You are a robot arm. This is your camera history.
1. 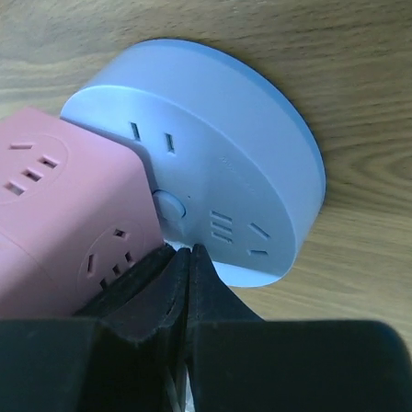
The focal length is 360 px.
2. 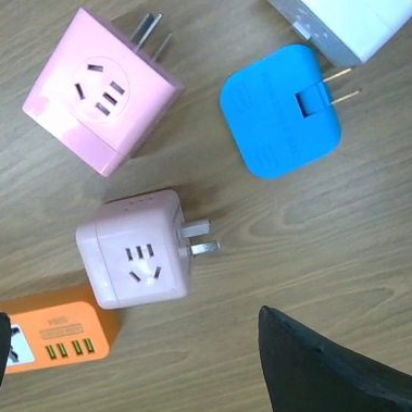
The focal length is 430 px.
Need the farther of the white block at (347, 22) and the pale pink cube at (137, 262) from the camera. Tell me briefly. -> The pale pink cube, by depth.
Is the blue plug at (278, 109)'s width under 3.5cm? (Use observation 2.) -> nope
